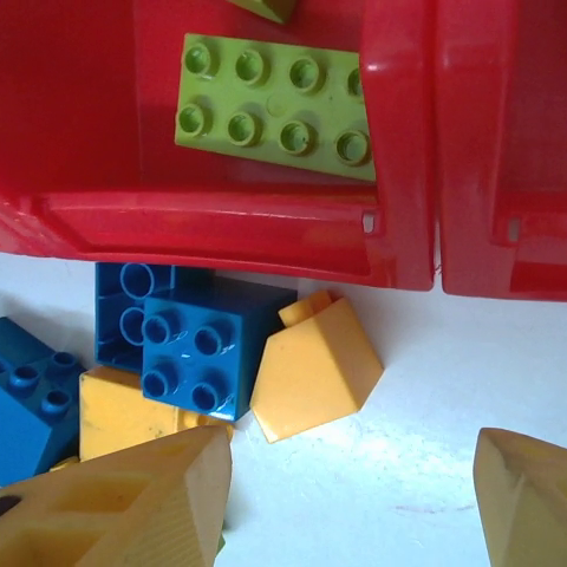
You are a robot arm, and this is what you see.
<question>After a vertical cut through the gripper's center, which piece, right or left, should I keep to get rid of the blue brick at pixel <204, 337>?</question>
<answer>right</answer>
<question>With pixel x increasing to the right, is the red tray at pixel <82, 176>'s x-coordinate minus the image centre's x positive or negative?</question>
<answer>negative</answer>
